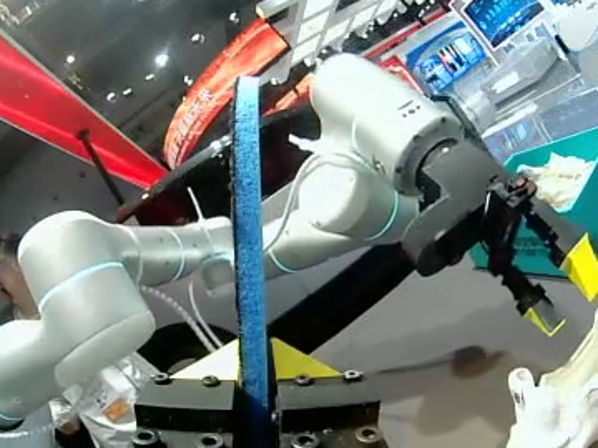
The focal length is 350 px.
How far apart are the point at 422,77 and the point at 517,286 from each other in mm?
7859

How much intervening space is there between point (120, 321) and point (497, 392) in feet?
1.683

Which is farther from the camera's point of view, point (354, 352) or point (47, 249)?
point (354, 352)

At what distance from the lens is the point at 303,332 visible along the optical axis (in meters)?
2.736

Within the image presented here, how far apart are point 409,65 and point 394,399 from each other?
308.59 inches

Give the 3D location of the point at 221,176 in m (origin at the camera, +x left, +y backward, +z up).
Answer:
(0.607, -2.724, 0.376)

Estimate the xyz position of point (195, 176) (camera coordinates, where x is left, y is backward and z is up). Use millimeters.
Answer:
(817, -2690, 376)

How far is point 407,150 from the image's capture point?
32.0 cm

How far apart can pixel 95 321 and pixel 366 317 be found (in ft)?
2.650

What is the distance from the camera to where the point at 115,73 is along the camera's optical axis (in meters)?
5.545

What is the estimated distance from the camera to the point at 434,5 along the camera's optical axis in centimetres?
706.1

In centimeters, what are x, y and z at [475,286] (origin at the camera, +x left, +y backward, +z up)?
(-40.3, -72.1, -14.1)

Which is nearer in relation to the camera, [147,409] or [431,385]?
[147,409]

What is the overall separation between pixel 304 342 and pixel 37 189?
20.046 feet

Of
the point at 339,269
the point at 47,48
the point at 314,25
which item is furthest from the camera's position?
the point at 314,25

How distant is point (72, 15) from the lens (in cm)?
386.3

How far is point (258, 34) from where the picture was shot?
6.491 metres

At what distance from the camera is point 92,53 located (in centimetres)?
479.9

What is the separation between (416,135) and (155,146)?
24.334 ft

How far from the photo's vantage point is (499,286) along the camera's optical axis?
0.651 m

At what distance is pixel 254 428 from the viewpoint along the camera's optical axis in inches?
3.41

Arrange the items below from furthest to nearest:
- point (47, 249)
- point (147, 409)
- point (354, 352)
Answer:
1. point (354, 352)
2. point (47, 249)
3. point (147, 409)

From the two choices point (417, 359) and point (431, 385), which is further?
point (417, 359)
